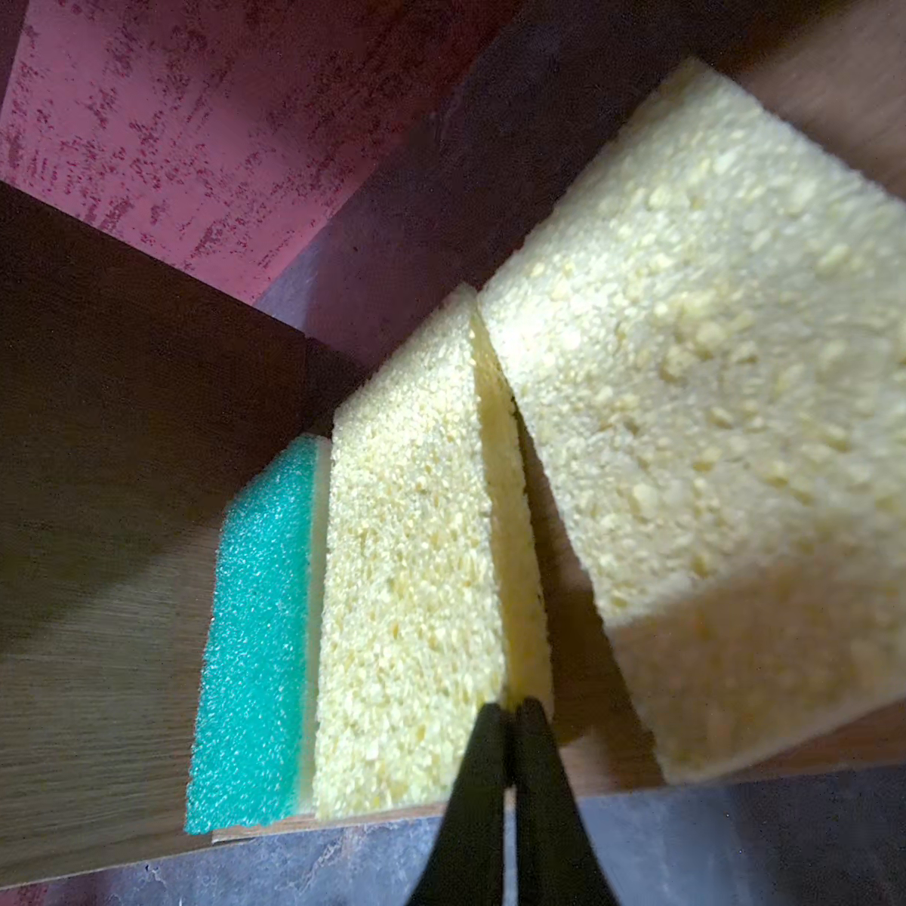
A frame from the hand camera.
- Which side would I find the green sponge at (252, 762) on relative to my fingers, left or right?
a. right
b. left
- b
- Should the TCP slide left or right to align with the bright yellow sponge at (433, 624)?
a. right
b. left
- b
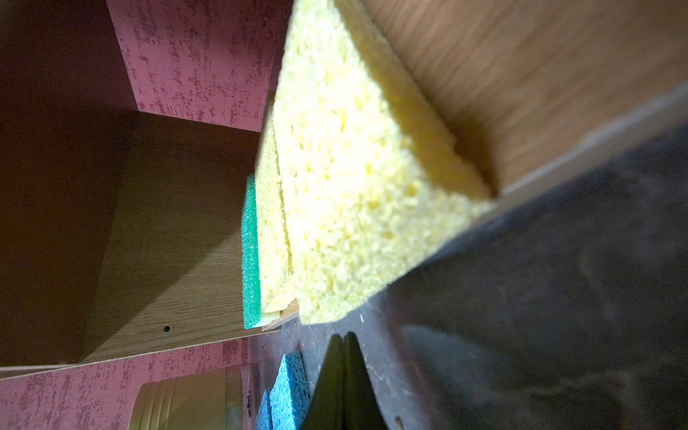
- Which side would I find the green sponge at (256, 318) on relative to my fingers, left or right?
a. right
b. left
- b
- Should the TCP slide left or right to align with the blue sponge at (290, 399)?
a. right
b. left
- b
